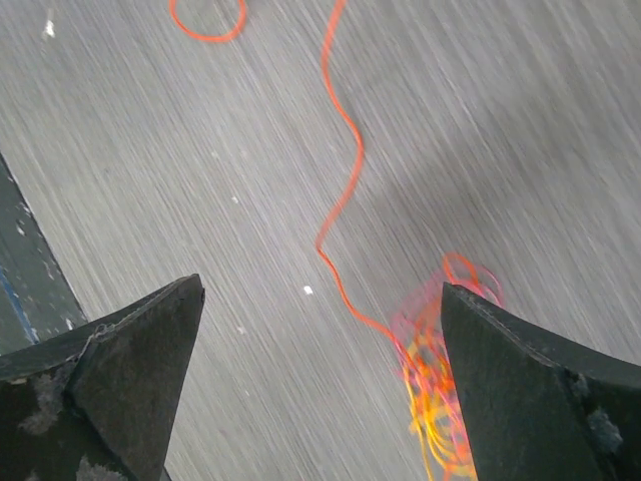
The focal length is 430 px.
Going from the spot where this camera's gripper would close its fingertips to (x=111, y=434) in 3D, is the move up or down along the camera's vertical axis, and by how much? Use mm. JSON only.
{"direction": "down", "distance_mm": 23}

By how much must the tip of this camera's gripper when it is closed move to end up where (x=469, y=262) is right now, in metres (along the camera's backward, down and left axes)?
(-0.115, -0.004, -0.092)

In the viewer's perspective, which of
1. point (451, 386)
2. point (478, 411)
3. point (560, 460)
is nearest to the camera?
point (560, 460)

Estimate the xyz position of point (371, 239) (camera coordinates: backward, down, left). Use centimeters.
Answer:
(-28.1, 0.0, -3.3)

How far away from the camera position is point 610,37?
226mm

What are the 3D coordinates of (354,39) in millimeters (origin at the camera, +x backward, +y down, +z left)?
(-265, -123, -21)

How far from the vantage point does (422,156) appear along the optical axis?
0.264m

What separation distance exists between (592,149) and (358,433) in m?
0.235

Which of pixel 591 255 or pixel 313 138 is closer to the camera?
pixel 591 255

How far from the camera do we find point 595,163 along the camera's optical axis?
0.777ft

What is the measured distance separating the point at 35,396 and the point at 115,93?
306 millimetres

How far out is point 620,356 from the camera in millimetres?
247

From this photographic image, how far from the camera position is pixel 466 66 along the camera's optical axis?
24.9cm

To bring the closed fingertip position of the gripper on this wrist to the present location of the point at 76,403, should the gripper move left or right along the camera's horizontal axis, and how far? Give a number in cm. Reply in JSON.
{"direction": "left", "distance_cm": 4.3}

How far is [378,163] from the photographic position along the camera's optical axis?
0.893ft

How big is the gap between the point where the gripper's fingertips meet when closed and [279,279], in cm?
15.8

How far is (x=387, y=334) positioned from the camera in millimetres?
287

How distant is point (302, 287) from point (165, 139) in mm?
145

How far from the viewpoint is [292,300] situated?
0.996ft

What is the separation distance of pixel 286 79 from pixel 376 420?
0.780 ft

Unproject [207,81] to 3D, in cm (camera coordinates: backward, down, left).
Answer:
(-29.8, -10.9, 7.7)

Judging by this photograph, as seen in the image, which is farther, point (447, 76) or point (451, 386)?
point (451, 386)

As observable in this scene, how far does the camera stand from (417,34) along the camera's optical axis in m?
0.254

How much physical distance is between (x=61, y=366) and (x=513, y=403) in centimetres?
8.9

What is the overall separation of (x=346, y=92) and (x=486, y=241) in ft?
0.413

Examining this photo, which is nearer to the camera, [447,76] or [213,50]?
[447,76]

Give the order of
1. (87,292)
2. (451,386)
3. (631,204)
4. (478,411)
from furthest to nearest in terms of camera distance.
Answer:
(87,292)
(451,386)
(631,204)
(478,411)
